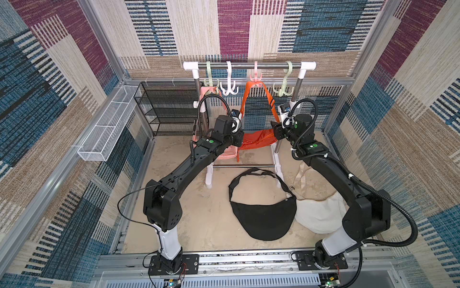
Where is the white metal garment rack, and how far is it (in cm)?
(209, 166), 100.9 cm
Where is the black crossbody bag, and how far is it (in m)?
(267, 222), 0.829 m
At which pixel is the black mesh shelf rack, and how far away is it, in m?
(173, 104), 1.093 m
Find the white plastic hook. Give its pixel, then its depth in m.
(226, 92), 0.729 m
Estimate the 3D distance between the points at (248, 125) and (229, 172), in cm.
38.7
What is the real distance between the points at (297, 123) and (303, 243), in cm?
53.7
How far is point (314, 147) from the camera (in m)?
0.61
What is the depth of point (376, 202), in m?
0.48
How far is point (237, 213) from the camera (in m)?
0.86
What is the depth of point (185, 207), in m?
0.91
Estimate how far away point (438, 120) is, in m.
0.58
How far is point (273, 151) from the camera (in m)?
1.07
